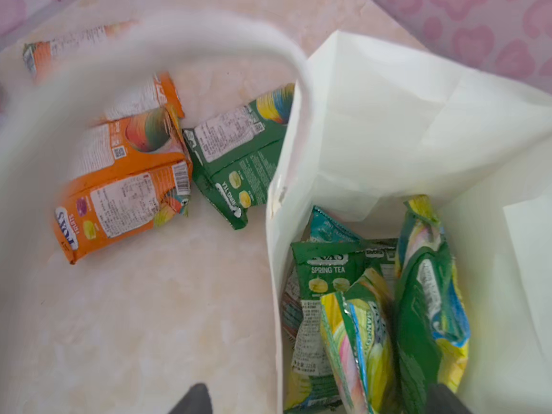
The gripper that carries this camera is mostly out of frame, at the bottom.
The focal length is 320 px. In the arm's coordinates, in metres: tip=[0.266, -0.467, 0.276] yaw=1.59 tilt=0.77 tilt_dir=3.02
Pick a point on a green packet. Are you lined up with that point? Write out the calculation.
Green packet: at (234, 142)
Spot straight below the gripper: (285, 344)
Offset right in the picture: about -0.063 m
Offset up in the picture: about 0.200 m
Picture right, in the arm's axes = (cos(yaw), sin(yaw)) = (cos(1.59), sin(1.59)) = (-0.019, 1.000)
Picture up, in the arm's axes = (-sin(yaw), cos(yaw)) = (-1.000, -0.019)
Move = offset right * picture right + offset up * picture up = -0.063 * (-0.019, 1.000) + 0.200 * (-1.000, -0.019) = (-0.199, -0.067) m
New position = tip + move = (0.266, -0.467) + (-0.199, -0.067) = (0.067, -0.534) m
Length of the move = sqrt((-0.199)^2 + (-0.067)^2) = 0.210 m
Lined up (within 0.02 m)? 0.210 >= 0.02, so no
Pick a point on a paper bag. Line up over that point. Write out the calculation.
Paper bag: at (514, 156)
Spot straight below the gripper: (285, 344)
Offset right in the picture: about 0.108 m
Offset up in the picture: about 0.098 m
Picture right, in the arm's axes = (cos(yaw), sin(yaw)) = (cos(1.59), sin(1.59)) = (-0.019, 1.000)
Picture up, in the arm's axes = (-sin(yaw), cos(yaw)) = (-1.000, -0.019)
Move = offset right * picture right + offset up * picture up = 0.108 * (-0.019, 1.000) + 0.098 * (-1.000, -0.019) = (-0.100, 0.106) m
New position = tip + move = (0.266, -0.467) + (-0.100, 0.106) = (0.166, -0.361) m
Length of the move = sqrt((-0.100)^2 + 0.106^2) = 0.146 m
Already lined up (within 0.02 m)? 0.146 >= 0.02, so no
